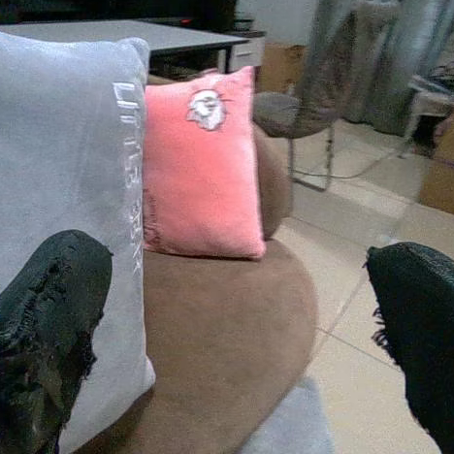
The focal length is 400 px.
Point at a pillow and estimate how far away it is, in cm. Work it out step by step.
Location: (201, 182)
Edges: (193, 81), (205, 255)
Size in pixels = √((205 - 193)² + (255 - 81)²) = 174 px
Physical size ≈ 34.3 cm
Depth = focal length · physical size / size in pixels = 400 · 34.3 / 174 = 78.9 cm
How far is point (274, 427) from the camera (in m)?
0.559
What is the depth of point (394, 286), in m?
0.089
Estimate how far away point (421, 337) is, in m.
0.079
